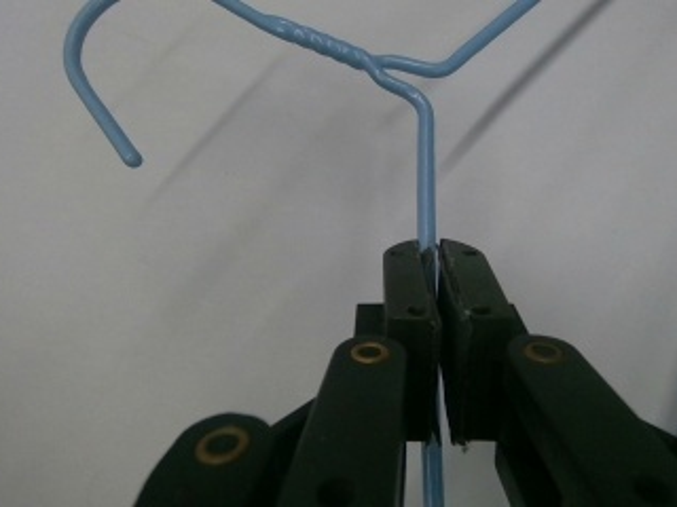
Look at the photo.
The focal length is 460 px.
The distance between the camera and the surface at [462, 146] comes out to 15 cm.
Depth-wise, of the surface at [595, 307] and the surface at [345, 374], the nearer is the surface at [345, 374].
Of the surface at [665, 347] and the surface at [68, 212], the one farther from the camera is the surface at [68, 212].
The z-distance from the camera to the surface at [11, 241] is 19 cm.
The surface at [644, 393] sits 11 cm from the camera.
